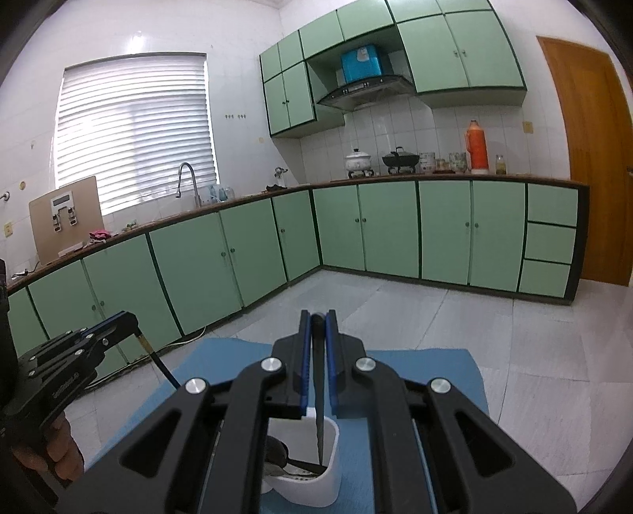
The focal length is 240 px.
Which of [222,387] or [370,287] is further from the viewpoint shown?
[370,287]

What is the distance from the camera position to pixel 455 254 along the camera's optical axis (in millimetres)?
1395

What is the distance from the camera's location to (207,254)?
138.9 cm

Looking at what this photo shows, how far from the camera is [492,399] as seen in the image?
652mm

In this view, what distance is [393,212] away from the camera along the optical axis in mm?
1607

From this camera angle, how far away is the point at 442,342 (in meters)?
1.053

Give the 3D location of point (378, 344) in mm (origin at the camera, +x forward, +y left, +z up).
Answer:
(1158, -301, -429)

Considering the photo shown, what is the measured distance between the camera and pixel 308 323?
0.117 m

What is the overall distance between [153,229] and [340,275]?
148.4 cm

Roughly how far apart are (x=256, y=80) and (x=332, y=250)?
6.419 feet

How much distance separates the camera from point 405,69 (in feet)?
5.003

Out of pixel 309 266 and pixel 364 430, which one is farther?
pixel 309 266

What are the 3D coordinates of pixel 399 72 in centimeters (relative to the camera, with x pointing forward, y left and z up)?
(157.1, -70.7, 163.8)

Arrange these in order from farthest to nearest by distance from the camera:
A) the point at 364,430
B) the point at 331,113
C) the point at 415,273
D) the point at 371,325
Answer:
the point at 331,113 → the point at 415,273 → the point at 371,325 → the point at 364,430

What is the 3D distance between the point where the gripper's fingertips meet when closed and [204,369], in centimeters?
40.8

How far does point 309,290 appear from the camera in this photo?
1.895 m

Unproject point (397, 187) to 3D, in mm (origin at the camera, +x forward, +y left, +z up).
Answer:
(1516, -526, 485)

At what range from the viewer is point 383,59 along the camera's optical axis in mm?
1476

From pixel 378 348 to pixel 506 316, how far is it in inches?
31.49

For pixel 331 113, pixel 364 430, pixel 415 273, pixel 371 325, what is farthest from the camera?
pixel 331 113

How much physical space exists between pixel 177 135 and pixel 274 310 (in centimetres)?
162.0

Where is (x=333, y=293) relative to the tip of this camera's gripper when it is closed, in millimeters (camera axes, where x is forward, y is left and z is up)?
(1656, -108, -209)

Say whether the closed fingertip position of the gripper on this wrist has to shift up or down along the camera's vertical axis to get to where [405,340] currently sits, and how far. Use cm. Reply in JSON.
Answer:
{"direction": "down", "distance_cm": 37.5}

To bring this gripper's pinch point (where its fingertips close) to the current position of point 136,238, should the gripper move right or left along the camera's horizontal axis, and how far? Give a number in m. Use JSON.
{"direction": "left", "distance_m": 0.995}

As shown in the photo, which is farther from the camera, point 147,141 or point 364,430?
point 147,141

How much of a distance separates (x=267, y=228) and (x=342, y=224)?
0.604 metres

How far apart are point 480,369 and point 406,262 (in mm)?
977
